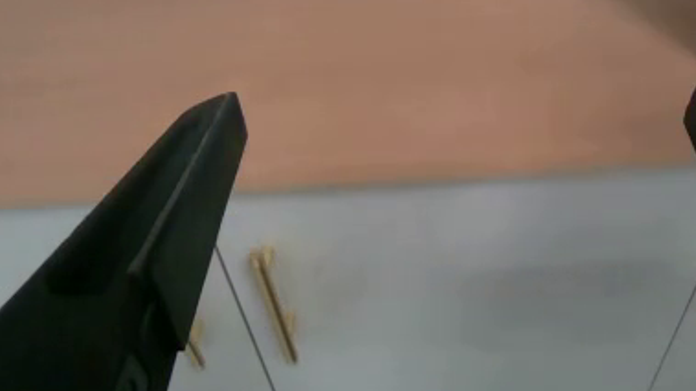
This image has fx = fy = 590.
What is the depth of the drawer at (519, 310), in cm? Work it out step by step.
Physical size ≈ 38.8 cm
Edges: (251, 327), (686, 300)
Size in pixels = √((686 − 251)² + (327 − 300)²) = 436 px
Distance from the camera = focal length × physical size ÷ size in pixels = 590 × 38.8 ÷ 436 = 52.5 cm
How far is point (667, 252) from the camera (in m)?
0.481
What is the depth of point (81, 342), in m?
0.069
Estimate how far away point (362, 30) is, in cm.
49.4
